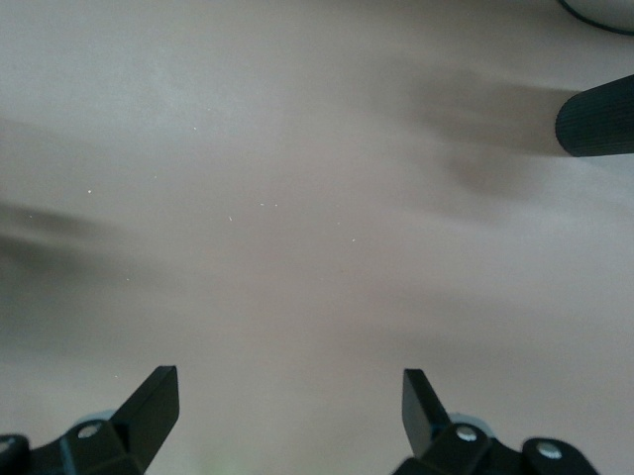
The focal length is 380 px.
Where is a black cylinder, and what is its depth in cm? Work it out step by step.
Position in the image: (595, 121)
Endpoints: (594, 88), (594, 155)
Size in pixels = 155 - 88 = 67 px
Real size ≈ 8.6 cm
Distance = focal length × real size / size in pixels = 380 × 8.6 / 67 = 48.8 cm
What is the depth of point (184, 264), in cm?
60.1
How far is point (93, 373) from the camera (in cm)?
63.1
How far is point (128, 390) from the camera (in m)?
0.64
